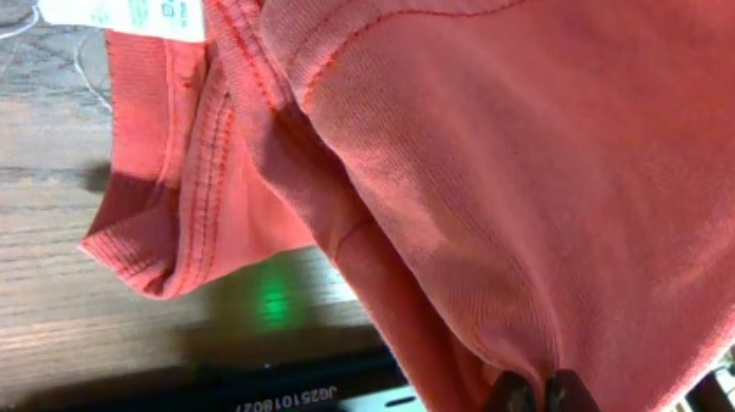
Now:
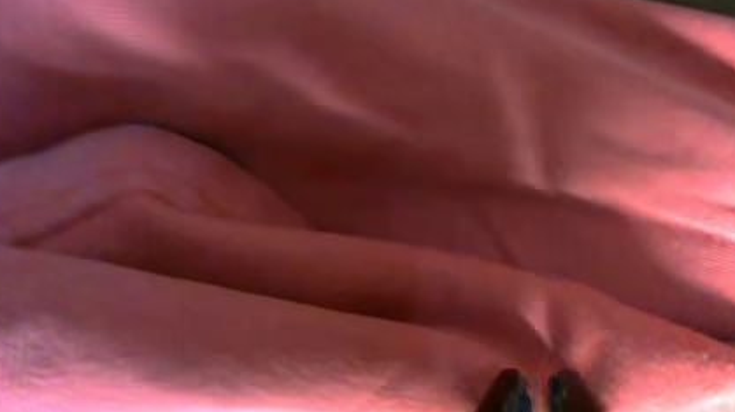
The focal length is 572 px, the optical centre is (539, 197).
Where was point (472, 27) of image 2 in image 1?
out of view
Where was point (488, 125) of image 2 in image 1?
out of view
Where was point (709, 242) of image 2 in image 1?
out of view
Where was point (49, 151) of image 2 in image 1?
out of view
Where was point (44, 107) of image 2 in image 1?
out of view
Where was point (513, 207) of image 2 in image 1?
out of view
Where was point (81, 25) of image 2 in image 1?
out of view
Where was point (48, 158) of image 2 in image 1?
out of view
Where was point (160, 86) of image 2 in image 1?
out of view
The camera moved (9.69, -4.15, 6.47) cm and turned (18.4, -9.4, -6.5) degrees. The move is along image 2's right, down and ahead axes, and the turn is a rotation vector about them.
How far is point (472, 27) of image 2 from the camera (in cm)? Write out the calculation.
Match in image 1: out of view, so can't triangulate
Depth ≈ 10.5 cm
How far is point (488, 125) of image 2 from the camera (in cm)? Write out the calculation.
Match in image 1: out of view, so can't triangulate
Depth ≈ 11.3 cm
